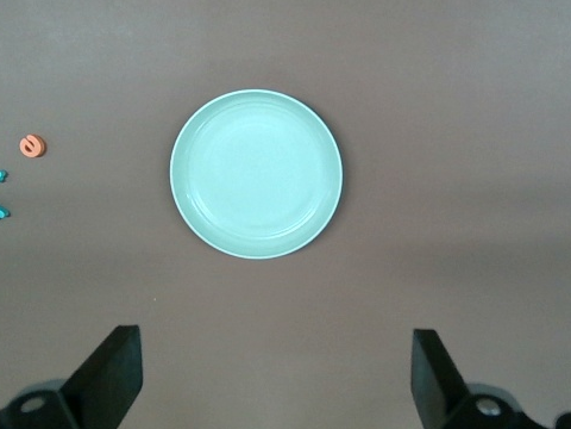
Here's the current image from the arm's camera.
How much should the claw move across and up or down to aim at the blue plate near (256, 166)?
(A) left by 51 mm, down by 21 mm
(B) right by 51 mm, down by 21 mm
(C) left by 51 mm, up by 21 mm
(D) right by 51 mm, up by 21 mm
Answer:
C
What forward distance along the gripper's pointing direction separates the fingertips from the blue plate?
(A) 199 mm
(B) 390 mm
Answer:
B
